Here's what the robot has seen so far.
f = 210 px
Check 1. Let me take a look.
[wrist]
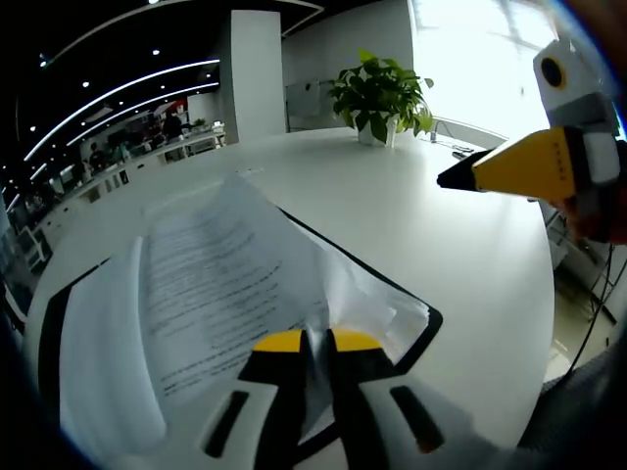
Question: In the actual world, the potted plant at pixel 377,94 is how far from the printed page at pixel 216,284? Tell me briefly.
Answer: roughly 64.7 centimeters

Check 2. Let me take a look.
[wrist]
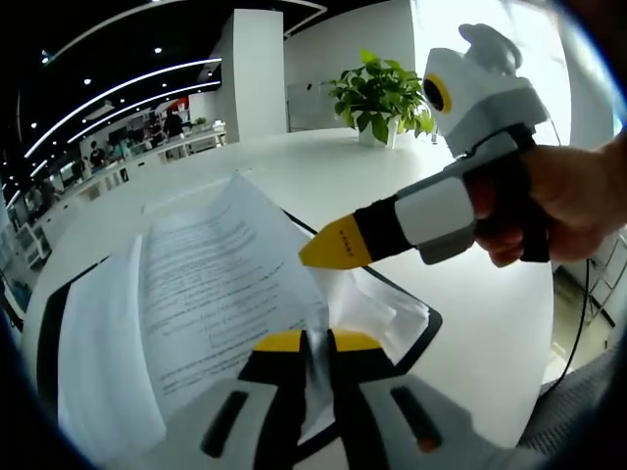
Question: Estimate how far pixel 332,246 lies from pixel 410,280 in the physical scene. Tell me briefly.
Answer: Estimated: 10.1 centimeters.

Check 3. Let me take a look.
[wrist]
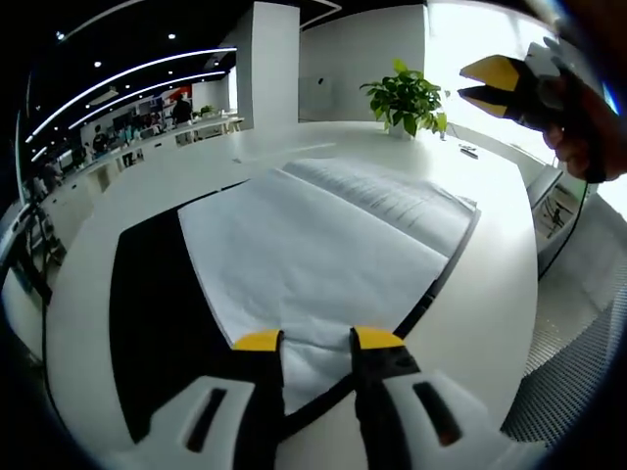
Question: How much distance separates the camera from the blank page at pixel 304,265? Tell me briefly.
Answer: Maybe 17.2 centimeters.

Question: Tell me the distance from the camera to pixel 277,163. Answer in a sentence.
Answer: That's 41.6 centimeters.

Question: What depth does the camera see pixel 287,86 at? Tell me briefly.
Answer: Maybe 235.4 centimeters.

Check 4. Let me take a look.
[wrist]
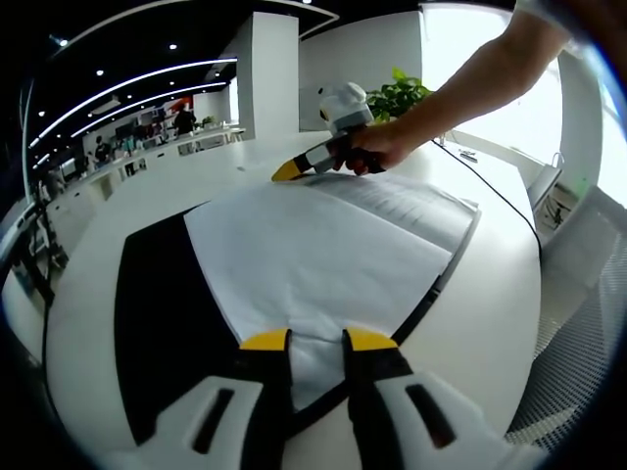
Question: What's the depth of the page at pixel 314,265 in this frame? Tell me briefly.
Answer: About 17.5 centimeters.

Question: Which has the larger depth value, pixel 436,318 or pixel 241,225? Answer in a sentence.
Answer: Pixel 241,225 is the more distant one.

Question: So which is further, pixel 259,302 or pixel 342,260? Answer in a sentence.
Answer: The farther one is pixel 342,260.

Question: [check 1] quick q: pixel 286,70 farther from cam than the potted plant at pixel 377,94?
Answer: Yes.

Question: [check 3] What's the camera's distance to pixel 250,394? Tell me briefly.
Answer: Around 5.2 centimeters.

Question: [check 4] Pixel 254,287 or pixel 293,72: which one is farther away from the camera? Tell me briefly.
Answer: Pixel 293,72, I'd say.

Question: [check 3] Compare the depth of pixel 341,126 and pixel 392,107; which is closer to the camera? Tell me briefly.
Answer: Pixel 392,107.

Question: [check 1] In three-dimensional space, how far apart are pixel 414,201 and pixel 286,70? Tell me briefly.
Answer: Just about 410.2 centimeters.

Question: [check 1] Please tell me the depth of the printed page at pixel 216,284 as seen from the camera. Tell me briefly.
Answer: About 14.9 centimeters from the camera.

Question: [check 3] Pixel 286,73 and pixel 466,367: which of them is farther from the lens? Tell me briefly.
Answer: Farther: pixel 286,73

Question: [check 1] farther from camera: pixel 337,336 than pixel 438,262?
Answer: No.

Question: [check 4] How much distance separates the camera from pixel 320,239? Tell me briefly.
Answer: 20.3 centimeters or so.

